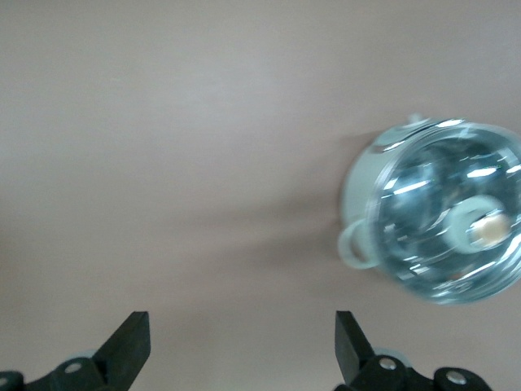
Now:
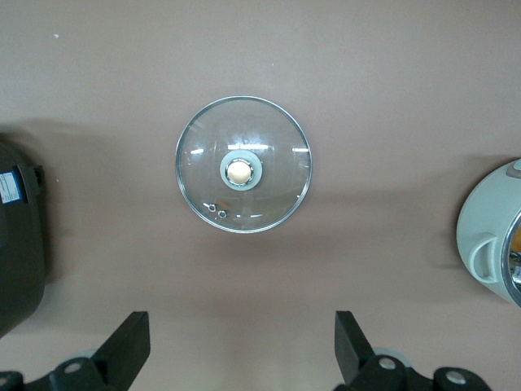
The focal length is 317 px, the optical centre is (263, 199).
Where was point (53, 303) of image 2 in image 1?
out of view
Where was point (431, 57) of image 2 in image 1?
[278, 45]
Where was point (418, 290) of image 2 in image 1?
[325, 285]
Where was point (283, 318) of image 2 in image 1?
[192, 340]
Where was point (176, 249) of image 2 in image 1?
[61, 288]
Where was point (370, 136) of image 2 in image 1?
[235, 135]
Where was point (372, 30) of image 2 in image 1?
[211, 27]
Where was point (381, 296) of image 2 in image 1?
[288, 299]
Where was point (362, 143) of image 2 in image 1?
[229, 144]
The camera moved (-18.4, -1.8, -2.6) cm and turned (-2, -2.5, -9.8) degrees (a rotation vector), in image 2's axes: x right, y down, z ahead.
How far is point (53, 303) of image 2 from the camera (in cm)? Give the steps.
Match in image 1: out of view, so can't triangulate
Estimated depth ~ 62.8 cm
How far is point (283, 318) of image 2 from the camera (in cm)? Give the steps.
Match in image 1: (192, 340)
Lens distortion: small
Corrected for the turn = (192, 340) rotated by (2, 2.5, 9.8) degrees = (186, 313)
Disparity in x = 186 - 283 = -97 px
Pixels from centre = 186 - 263 = -77 px
Depth = (focal length * move right - pixels from centre * move ahead) / disparity = (317 * (-18.4) - (-77) * (-2.6)) / (-97) = (-5832.8 - 200.2) / (-97) = -6033 / (-97) = 62.2 cm
